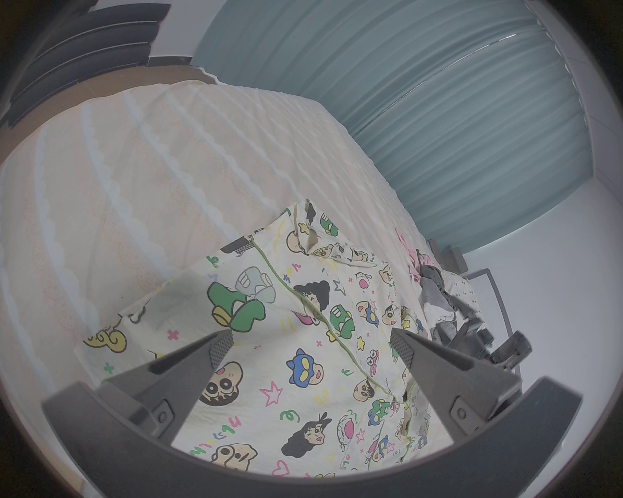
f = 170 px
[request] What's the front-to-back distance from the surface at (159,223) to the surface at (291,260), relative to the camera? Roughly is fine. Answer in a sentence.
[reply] It's 8 centimeters deeper.
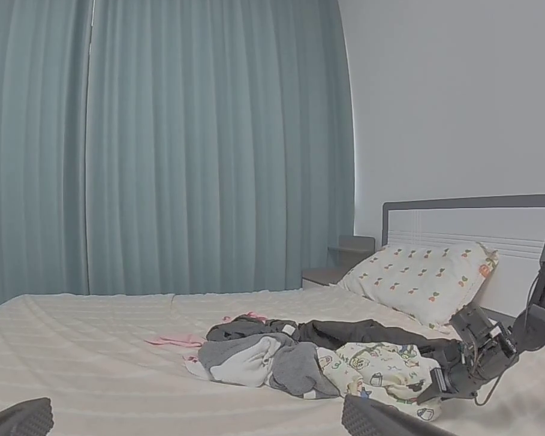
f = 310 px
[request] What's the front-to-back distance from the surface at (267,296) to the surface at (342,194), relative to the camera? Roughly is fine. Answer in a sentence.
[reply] It's 67 centimeters deeper.
